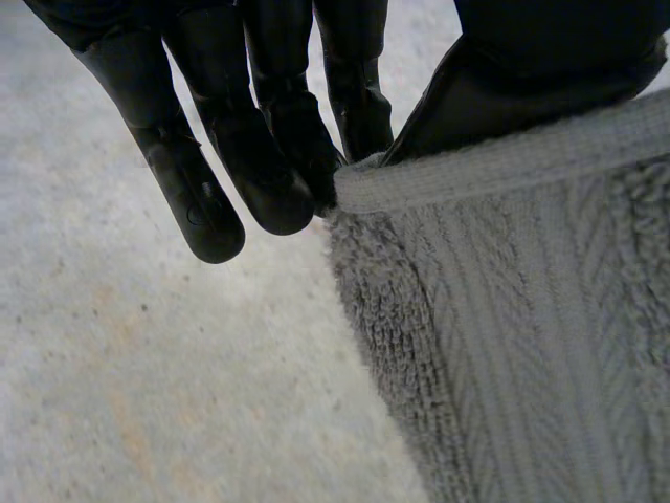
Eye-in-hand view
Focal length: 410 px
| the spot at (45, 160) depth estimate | 634 mm. |
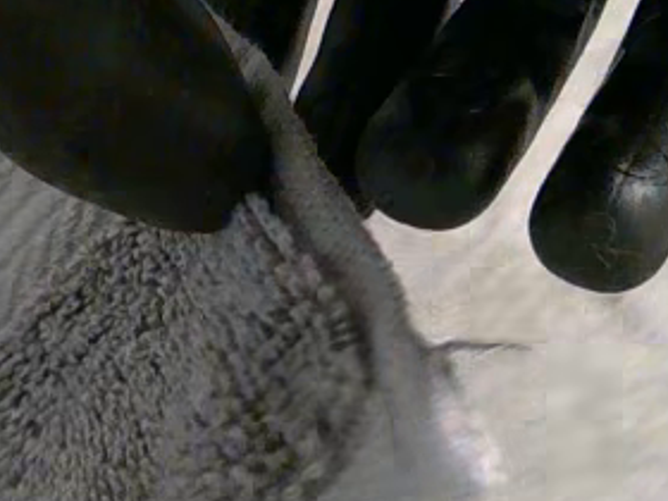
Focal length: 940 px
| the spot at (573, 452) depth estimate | 521 mm. |
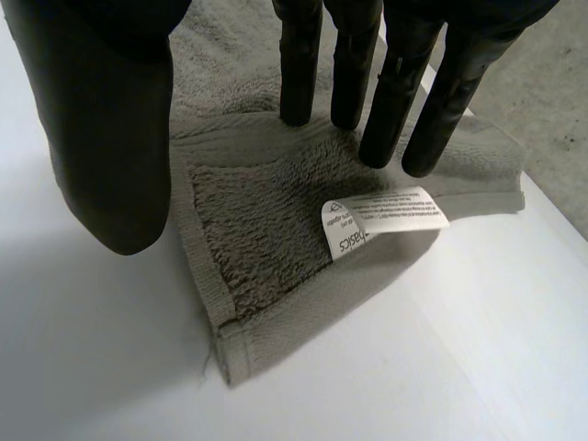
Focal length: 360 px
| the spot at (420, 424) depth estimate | 143 mm. |
